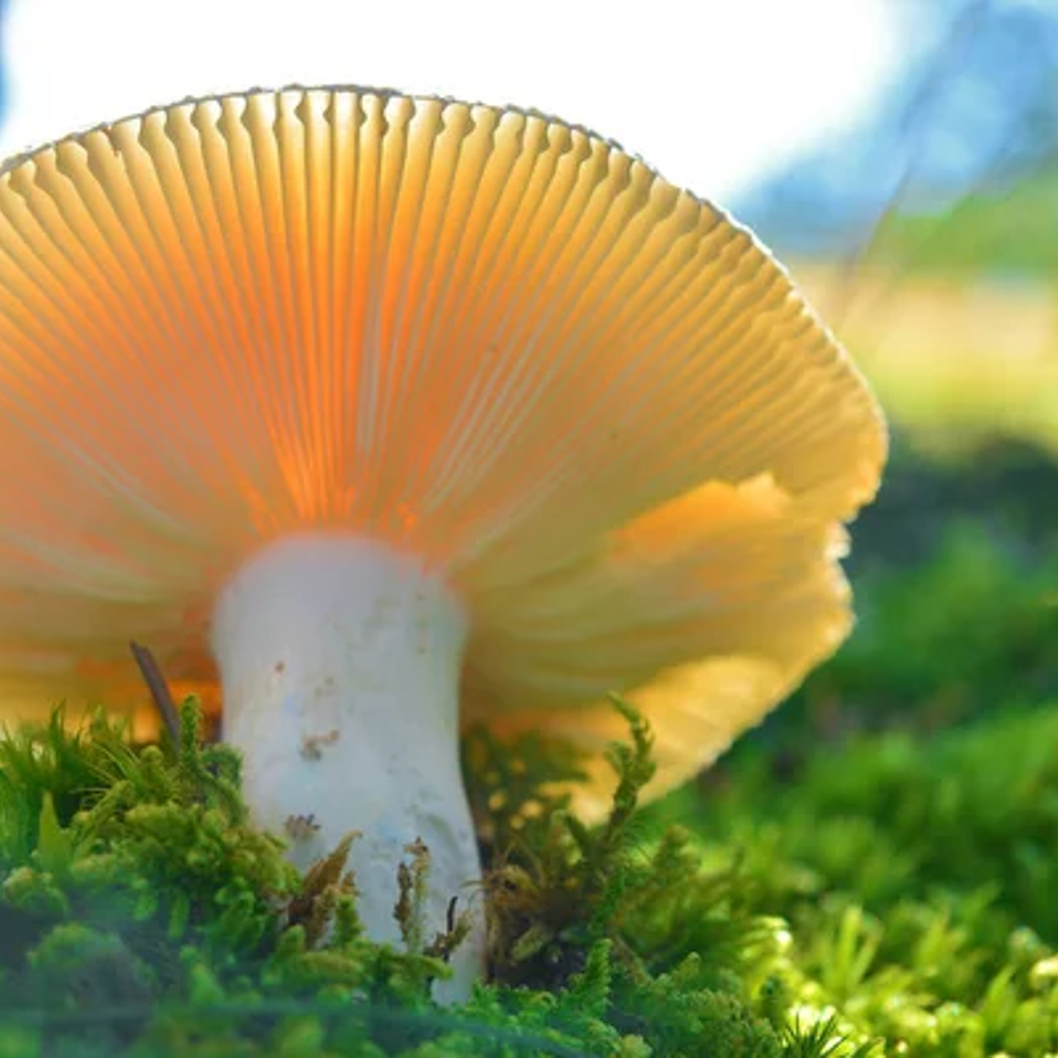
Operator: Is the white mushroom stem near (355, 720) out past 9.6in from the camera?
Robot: No
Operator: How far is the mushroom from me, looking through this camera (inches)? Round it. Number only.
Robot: 6
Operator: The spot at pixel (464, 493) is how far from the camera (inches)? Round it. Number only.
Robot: 6
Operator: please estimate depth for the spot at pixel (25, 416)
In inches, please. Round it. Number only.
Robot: 6
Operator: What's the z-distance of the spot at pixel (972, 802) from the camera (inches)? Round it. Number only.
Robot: 8
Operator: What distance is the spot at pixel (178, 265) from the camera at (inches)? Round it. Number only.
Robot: 5
